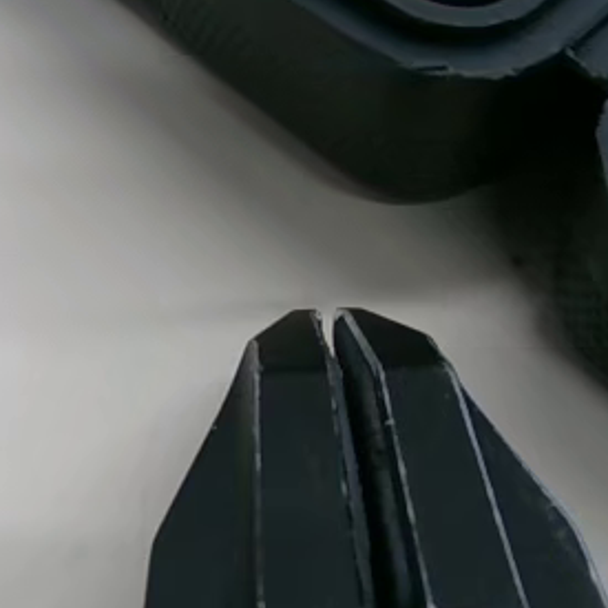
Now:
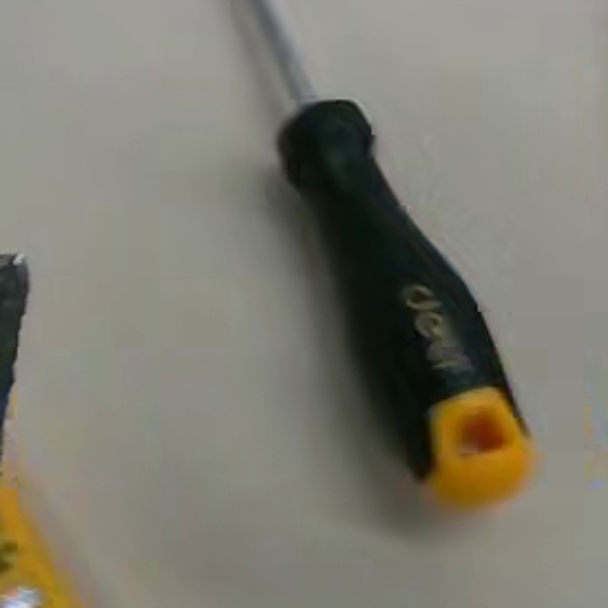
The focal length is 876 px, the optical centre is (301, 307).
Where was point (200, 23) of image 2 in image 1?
out of view
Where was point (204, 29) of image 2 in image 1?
out of view
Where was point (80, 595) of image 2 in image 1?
out of view
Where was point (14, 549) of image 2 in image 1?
out of view
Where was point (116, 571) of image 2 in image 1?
out of view
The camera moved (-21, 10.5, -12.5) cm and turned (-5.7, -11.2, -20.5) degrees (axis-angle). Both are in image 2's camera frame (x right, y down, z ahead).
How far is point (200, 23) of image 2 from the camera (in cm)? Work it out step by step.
In image 1: out of view, so can't triangulate
Depth by eye ≈ 23.0 cm
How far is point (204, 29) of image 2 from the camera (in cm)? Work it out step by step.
In image 1: out of view, so can't triangulate
Depth by eye ≈ 22.9 cm
